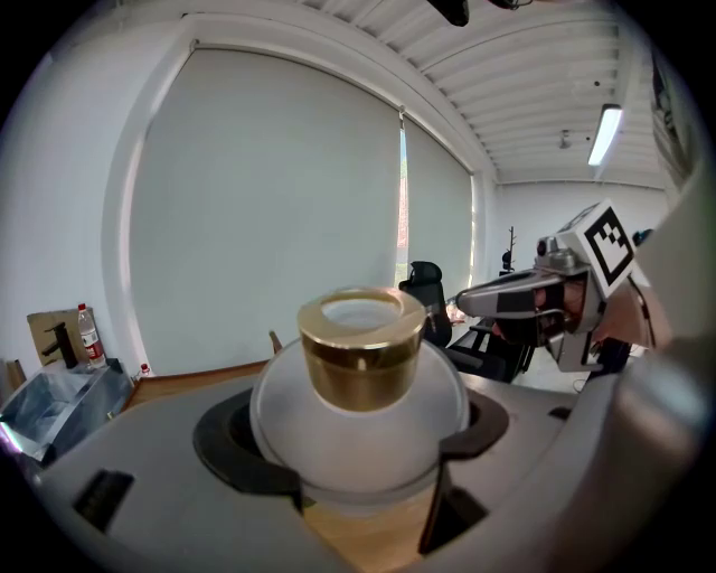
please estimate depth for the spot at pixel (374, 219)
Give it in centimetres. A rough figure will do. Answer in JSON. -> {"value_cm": 122}
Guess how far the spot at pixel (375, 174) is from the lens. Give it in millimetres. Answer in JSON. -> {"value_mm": 1166}
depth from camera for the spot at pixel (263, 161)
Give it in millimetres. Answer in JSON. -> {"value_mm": 720}
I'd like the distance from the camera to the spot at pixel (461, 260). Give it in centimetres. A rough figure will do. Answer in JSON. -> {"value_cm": 224}
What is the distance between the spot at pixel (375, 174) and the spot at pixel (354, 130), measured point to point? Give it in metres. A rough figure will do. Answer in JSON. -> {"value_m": 0.38}
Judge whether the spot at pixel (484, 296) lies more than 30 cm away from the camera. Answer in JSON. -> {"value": false}
